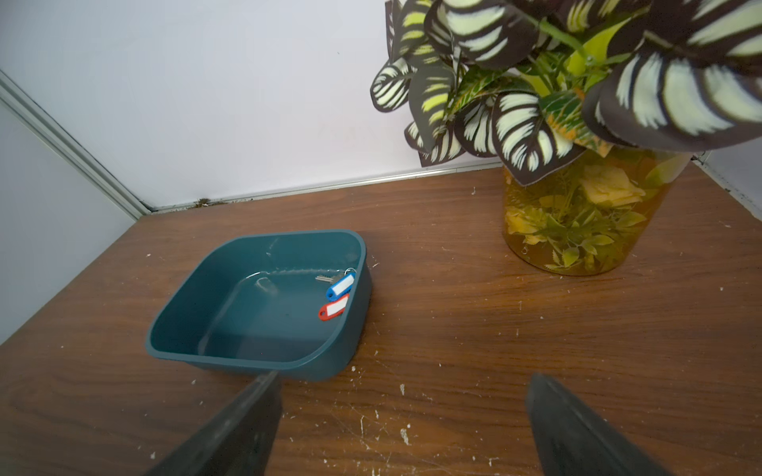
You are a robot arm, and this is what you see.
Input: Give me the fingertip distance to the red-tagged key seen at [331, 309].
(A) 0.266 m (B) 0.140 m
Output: A
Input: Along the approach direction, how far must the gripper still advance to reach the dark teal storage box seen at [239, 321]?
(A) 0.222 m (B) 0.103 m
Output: A
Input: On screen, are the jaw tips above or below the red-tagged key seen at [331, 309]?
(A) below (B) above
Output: A
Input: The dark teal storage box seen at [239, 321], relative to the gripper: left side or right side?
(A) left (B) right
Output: A
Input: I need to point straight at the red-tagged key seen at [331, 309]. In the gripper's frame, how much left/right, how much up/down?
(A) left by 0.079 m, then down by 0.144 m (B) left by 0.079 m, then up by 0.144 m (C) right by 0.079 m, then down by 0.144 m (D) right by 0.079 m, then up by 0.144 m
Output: A
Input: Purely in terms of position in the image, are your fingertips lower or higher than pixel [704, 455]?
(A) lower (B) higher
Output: B
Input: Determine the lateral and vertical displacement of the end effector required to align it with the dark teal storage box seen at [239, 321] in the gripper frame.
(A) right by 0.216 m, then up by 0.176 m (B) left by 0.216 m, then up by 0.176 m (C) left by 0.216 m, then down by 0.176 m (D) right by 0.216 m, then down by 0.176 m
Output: C
